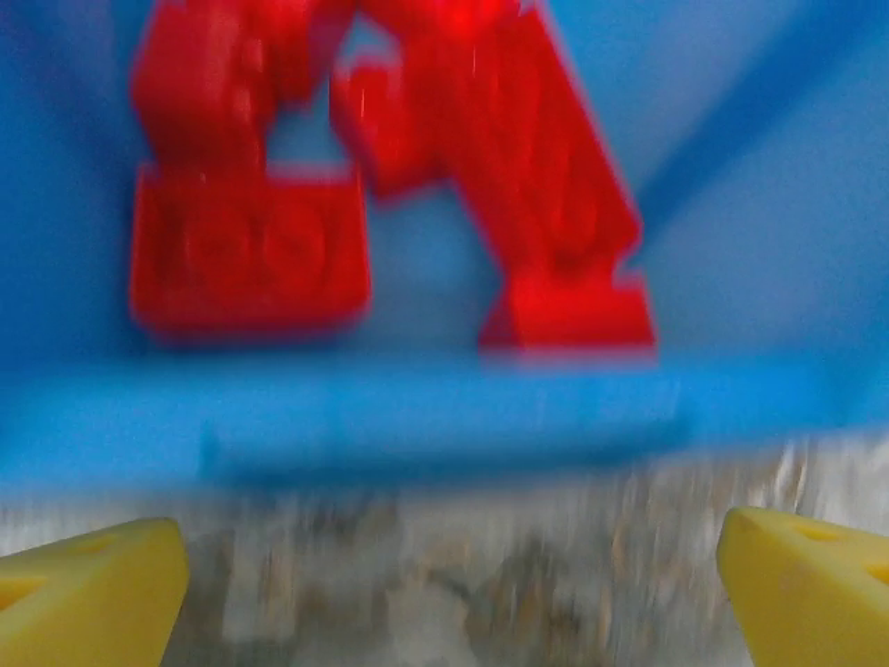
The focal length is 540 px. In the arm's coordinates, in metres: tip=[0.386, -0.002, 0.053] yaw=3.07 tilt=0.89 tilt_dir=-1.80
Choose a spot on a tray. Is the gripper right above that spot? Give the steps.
Tray: at (445, 418)
Going straight down, the gripper lands at: (423, 551)
Error right in the image ≈ -0.005 m (measured parallel to the ground, though from here the point appears right of the landing spot)
Error up in the image ≈ 0.016 m
Image right, in the arm's axes = (cos(yaw), sin(yaw)) = (cos(3.07), sin(3.07)) = (-0.997, 0.072)
Image up, in the arm's axes = (-sin(yaw), cos(yaw)) = (-0.072, -0.997)
Move = error right × image right + error up × image up = -0.005 × (-0.997, 0.072) + 0.016 × (-0.072, -0.997) = (0.004, -0.016) m
Goal = tip + move = (0.386, -0.002) + (0.004, -0.016) = (0.390, -0.018) m
Distance to move = √(0.004² + (-0.016)²) = 0.016 m
Lined up (within 0.02 m)? 0.016 < 0.02, so yes
